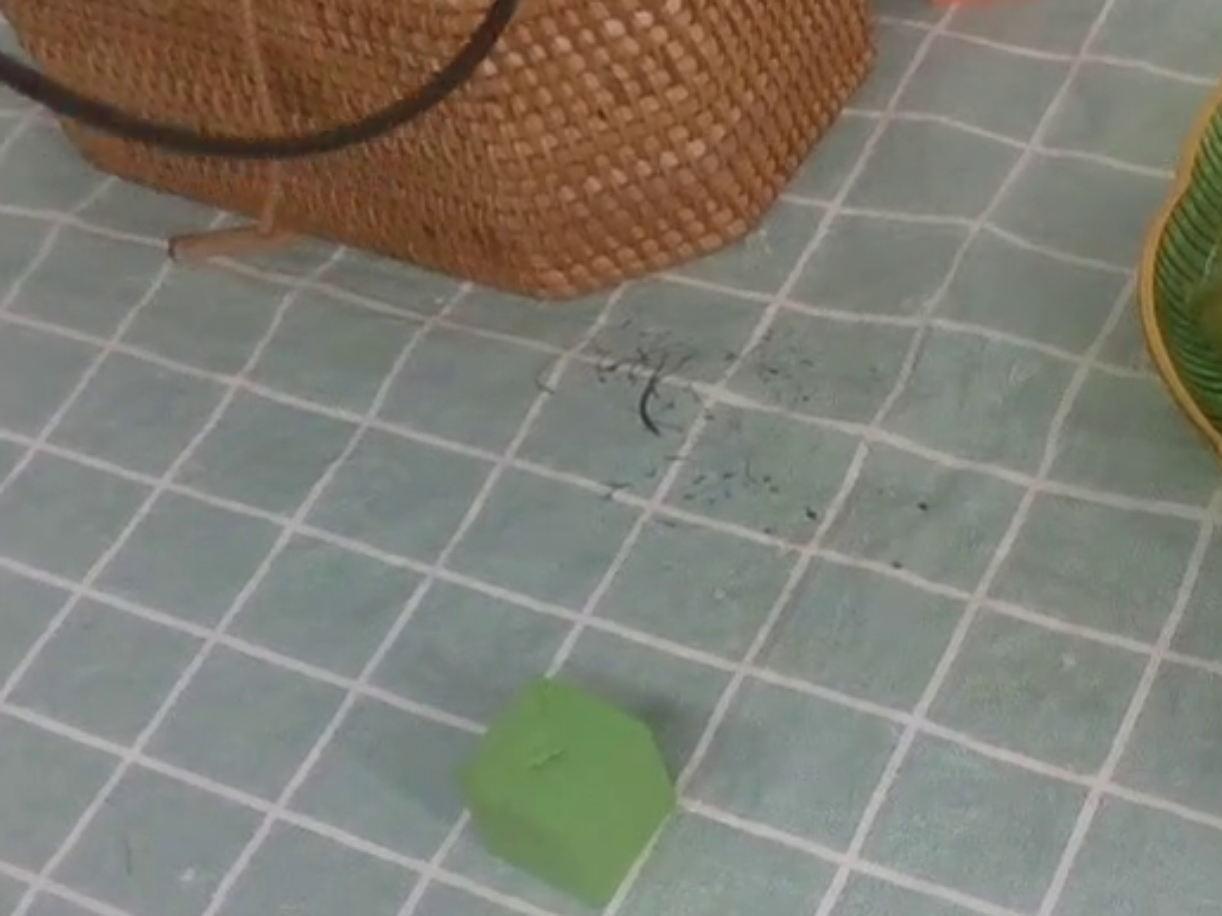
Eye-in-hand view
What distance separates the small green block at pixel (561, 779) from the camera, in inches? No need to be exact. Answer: 20 inches
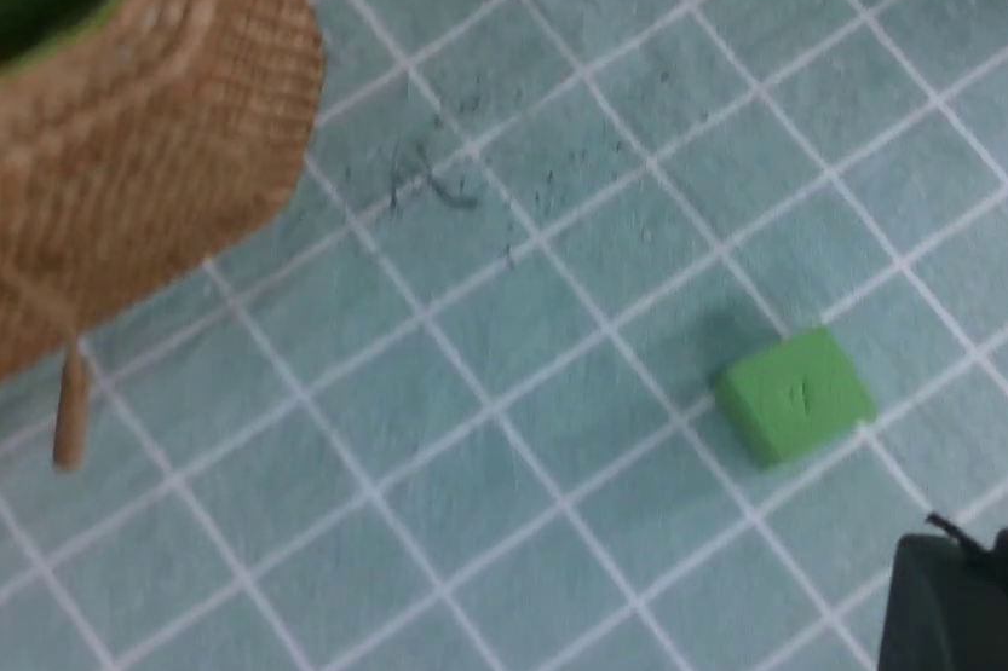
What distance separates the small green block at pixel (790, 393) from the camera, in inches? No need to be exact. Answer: 13 inches
